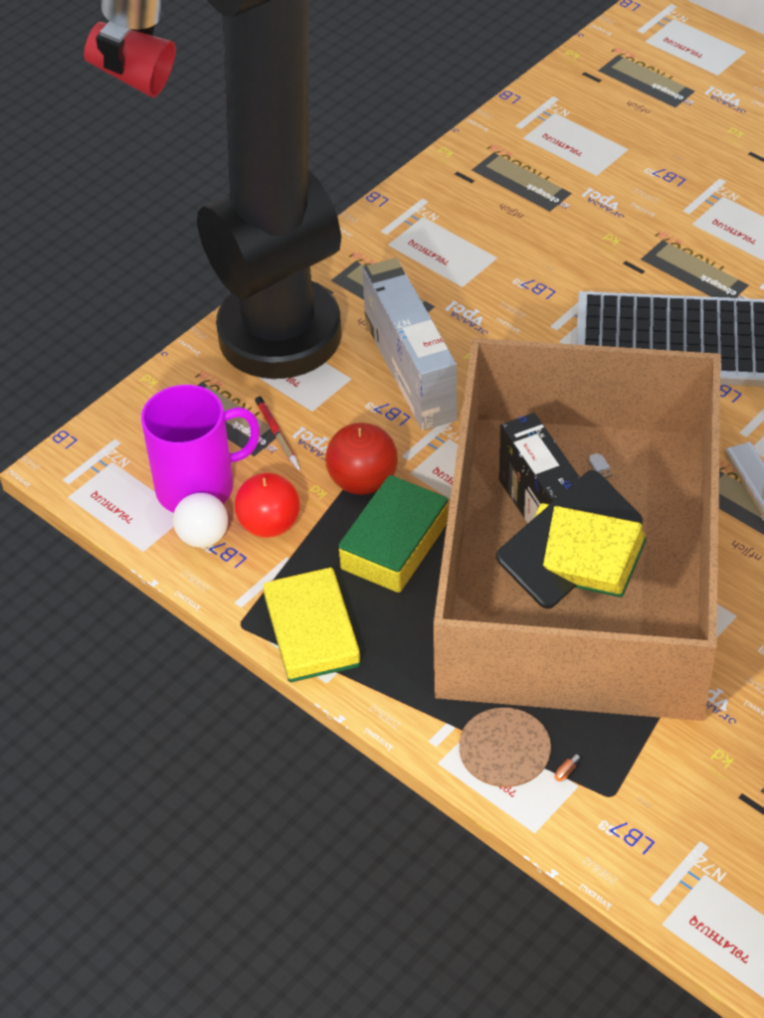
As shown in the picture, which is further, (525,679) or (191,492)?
(191,492)

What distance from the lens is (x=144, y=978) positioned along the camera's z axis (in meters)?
2.652

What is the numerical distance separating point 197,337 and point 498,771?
0.681 m

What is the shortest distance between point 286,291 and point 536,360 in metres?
0.290

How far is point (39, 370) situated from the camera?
344.7 centimetres

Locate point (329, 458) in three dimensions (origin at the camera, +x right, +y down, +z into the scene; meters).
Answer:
(-0.055, -0.053, 1.966)

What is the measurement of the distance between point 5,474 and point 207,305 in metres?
1.550

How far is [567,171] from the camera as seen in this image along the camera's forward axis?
7.652 ft

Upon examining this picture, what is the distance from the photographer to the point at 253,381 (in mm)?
2115

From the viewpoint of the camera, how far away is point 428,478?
6.598 ft

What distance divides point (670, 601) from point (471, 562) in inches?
8.20

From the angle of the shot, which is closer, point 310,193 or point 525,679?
point 525,679

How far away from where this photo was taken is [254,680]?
9.775 ft

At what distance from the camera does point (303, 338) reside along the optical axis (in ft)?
6.911

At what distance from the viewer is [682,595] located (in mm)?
1893

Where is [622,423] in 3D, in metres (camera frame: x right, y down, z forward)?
(0.262, -0.094, 2.037)

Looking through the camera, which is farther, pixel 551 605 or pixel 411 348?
pixel 411 348
